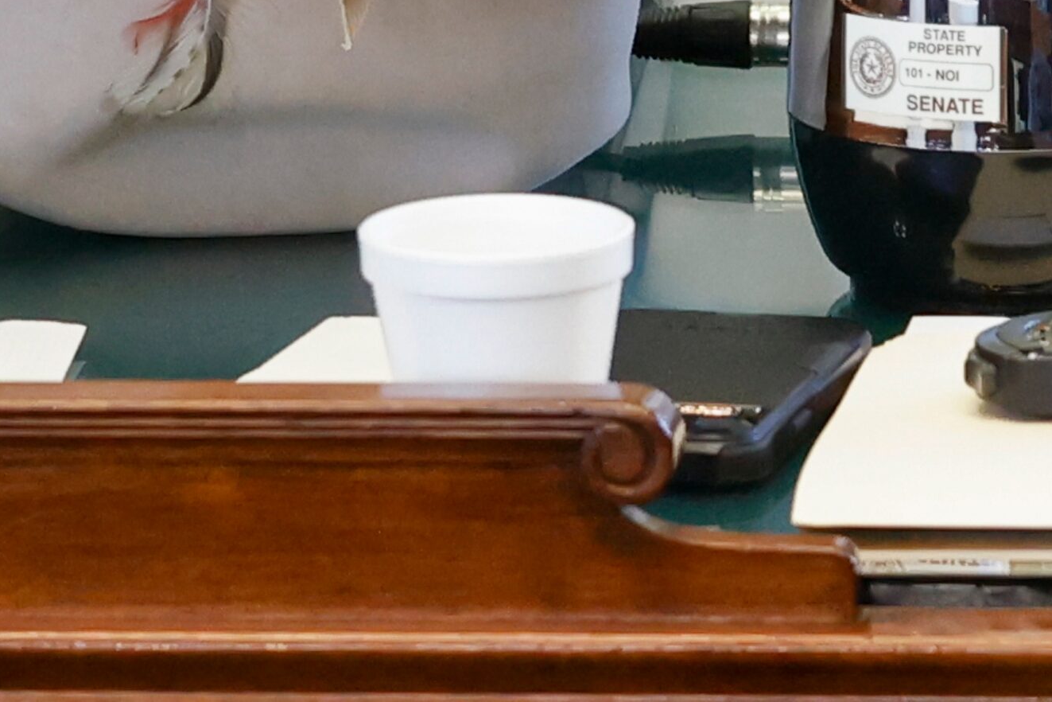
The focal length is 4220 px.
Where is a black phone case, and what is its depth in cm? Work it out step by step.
Pixel: (739, 384)
Endpoints: (611, 373), (844, 391)
Span in pixels = √((844 − 611)² + (391 − 373)²) = 234 px
True span ≈ 6.7 cm
Depth = focal length × true span / span in pixels = 4220 × 6.7 / 234 = 120.8 cm
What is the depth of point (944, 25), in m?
1.261
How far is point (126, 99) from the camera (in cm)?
133.6
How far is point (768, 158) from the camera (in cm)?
143.8
